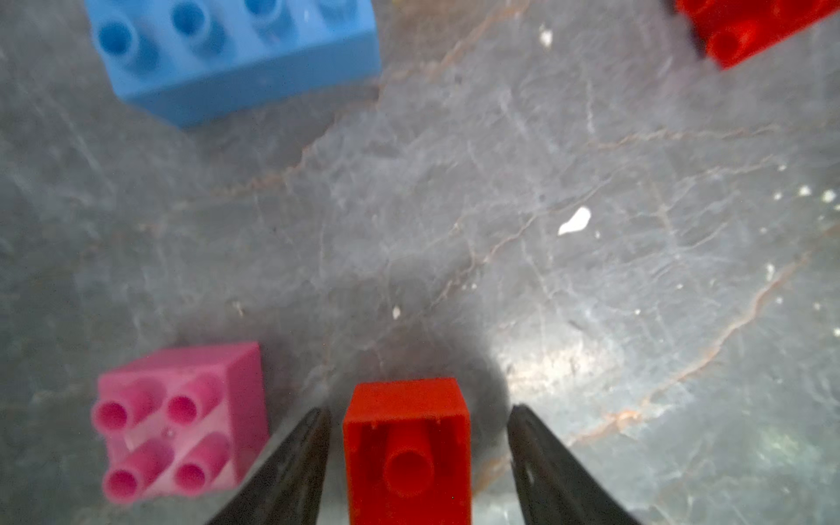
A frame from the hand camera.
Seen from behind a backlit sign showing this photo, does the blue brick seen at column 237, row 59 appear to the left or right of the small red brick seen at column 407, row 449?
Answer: right
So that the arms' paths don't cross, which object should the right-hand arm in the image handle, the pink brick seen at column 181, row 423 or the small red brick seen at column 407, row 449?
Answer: the small red brick
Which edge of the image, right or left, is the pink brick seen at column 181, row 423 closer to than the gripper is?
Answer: left
